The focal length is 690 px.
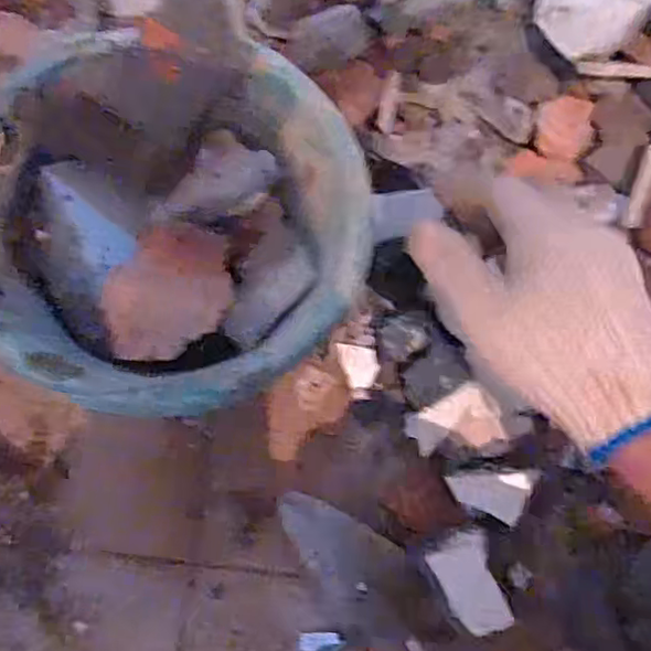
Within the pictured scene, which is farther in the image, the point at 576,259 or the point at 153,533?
the point at 153,533

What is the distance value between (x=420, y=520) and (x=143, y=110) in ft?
1.227

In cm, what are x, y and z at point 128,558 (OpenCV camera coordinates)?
(-15.7, 18.6, 53.6)

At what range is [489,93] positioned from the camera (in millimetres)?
603

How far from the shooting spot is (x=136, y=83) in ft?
1.435

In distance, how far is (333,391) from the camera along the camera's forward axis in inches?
22.89

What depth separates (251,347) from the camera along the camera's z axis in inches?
18.15

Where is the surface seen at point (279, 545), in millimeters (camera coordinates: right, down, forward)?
(-38, 176, 552)

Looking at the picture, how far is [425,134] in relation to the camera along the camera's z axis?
0.607 metres

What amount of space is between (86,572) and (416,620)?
0.842ft

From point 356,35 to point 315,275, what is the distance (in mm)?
221

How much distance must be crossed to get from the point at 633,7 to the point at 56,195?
428 millimetres

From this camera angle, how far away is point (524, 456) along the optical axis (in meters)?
0.548

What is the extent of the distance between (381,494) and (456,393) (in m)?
0.104

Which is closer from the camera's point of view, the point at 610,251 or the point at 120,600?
the point at 610,251

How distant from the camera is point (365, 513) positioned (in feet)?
1.868

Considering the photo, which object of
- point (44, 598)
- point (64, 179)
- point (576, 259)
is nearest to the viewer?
point (576, 259)

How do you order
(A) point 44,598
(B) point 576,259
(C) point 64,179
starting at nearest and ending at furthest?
1. (B) point 576,259
2. (C) point 64,179
3. (A) point 44,598

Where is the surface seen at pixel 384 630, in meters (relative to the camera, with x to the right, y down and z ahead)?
(0.043, 0.231, 0.535)

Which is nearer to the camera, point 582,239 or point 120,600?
point 582,239

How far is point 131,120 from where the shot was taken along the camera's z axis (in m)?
0.448

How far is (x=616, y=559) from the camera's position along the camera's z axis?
0.565 meters

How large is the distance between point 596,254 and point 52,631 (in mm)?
458
